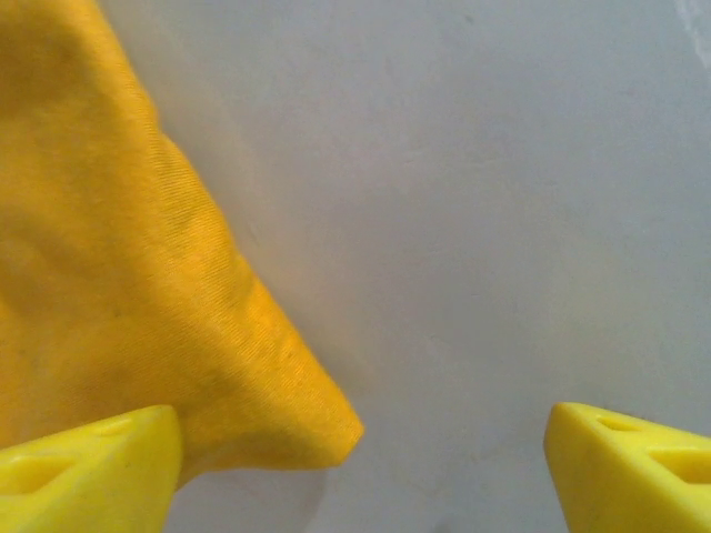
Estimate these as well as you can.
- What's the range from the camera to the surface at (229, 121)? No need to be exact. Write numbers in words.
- Four inches
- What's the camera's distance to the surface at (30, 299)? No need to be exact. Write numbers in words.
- Four inches
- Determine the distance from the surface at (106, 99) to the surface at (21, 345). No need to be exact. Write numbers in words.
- Three inches
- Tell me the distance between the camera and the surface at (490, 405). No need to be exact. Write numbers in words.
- Four inches
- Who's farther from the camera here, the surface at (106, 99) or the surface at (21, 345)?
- The surface at (21, 345)
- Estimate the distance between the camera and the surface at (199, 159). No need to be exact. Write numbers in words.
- Four inches
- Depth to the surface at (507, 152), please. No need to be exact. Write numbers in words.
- Four inches
